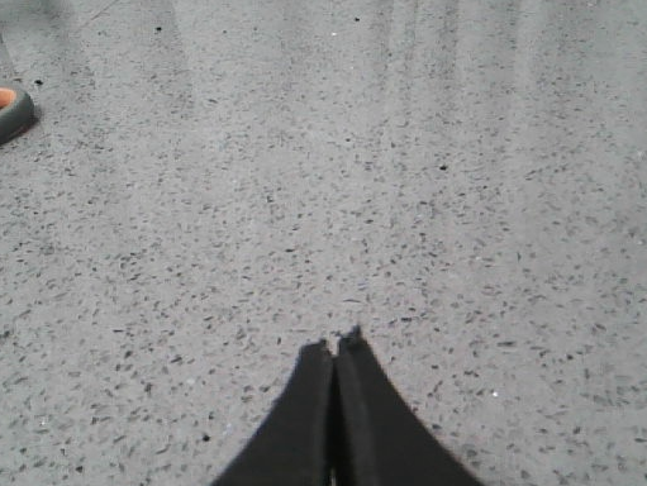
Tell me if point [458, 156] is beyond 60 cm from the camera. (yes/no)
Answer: no
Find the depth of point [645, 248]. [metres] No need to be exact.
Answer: 0.20 m
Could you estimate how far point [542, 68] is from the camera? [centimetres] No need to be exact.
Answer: 30 cm
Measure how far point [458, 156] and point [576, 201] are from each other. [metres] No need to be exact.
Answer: 0.05 m
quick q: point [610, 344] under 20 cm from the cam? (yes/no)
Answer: yes
